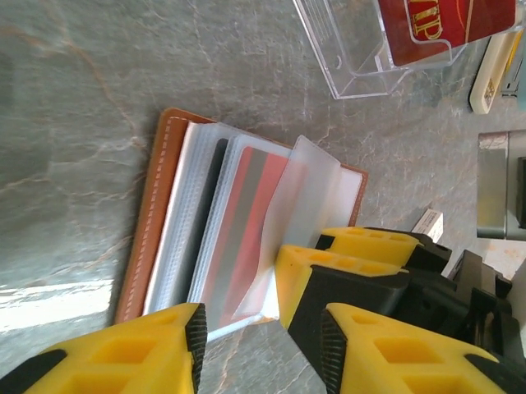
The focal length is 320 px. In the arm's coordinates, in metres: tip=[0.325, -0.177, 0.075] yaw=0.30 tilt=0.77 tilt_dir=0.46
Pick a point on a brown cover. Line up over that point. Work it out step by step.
Brown cover: pixel (174, 119)
Where the gripper would land: (167, 249)
Error right in the picture ≈ 0.009 m
Error up in the picture ≈ 0.053 m
Picture right, in the arm's axes = (cos(yaw), sin(yaw)) = (cos(0.30), sin(0.30)) = (0.955, 0.296)
Picture up, in the arm's axes = (-sin(yaw), cos(yaw)) = (-0.296, 0.955)
Move = error right × picture right + error up × picture up = 0.009 × (0.955, 0.296) + 0.053 × (-0.296, 0.955) = (-0.007, 0.053) m
New position = tip + move = (0.325, -0.177) + (-0.007, 0.053) = (0.318, -0.124) m
Distance to move = √((-0.007)² + 0.053²) = 0.053 m
Lined up to begin with (within 0.02 m)? 0.053 ≥ 0.02, so no
